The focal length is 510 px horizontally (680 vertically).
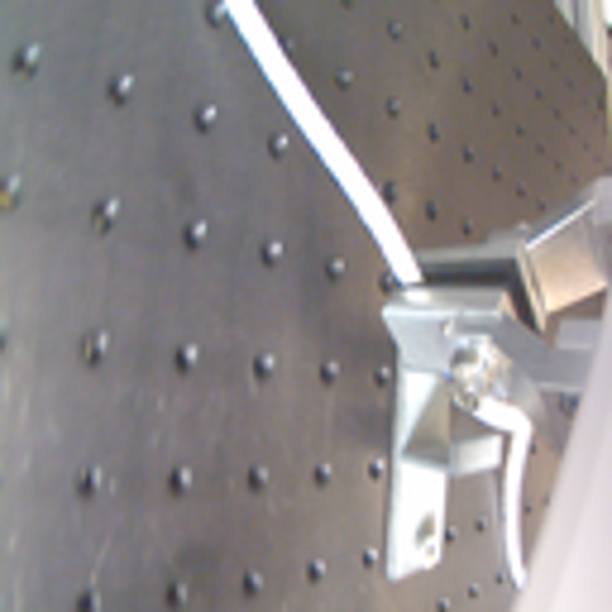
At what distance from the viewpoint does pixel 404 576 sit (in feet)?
0.586

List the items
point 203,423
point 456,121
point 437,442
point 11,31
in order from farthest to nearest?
point 456,121
point 437,442
point 203,423
point 11,31

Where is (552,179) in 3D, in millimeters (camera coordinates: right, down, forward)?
(138, -54, 256)

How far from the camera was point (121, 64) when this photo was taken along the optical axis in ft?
0.379

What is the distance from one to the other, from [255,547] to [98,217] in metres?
0.080

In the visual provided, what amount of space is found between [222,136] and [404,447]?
9.9 cm

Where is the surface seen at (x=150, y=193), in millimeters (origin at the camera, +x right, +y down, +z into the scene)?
(-38, -22, 121)

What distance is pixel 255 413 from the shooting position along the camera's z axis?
0.139 m

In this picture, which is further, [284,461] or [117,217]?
[284,461]

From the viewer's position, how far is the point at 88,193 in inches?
4.37

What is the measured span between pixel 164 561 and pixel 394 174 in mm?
120

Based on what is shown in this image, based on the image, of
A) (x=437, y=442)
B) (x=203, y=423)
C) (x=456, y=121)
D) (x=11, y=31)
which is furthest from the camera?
(x=456, y=121)

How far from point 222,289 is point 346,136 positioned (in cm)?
5.9

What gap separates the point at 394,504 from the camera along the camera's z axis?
172mm

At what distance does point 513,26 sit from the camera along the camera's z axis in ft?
0.770

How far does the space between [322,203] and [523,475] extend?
0.525ft

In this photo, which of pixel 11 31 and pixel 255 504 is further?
pixel 255 504

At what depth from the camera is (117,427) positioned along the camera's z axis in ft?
0.378

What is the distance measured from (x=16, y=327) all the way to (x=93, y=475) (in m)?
0.032

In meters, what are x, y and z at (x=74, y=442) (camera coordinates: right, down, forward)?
(-0.053, 0.023, 0.109)

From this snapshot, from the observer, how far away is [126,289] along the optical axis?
0.384ft

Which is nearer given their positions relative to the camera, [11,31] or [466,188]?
[11,31]

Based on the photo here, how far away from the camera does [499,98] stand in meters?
0.222
